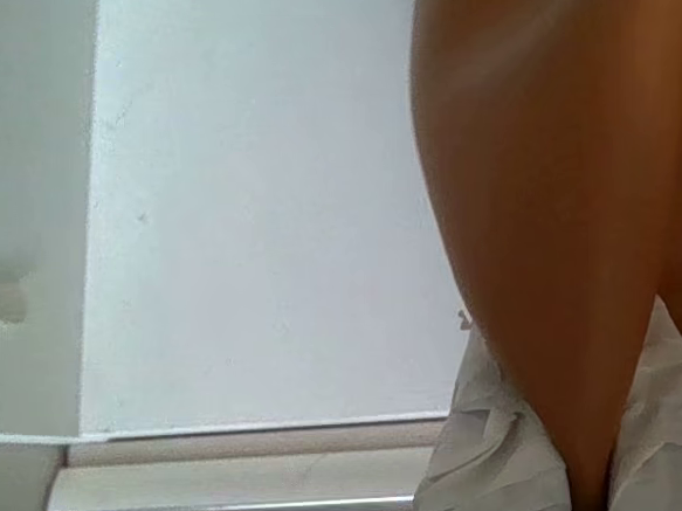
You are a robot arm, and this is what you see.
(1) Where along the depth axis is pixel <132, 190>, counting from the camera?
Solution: 11.3 inches
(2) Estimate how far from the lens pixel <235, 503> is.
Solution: 10.4 inches
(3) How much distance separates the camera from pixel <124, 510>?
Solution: 10.7 inches
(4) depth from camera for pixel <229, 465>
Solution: 10.6 inches
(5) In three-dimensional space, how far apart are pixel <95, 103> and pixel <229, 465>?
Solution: 5.3 inches
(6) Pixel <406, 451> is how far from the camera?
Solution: 9.9 inches
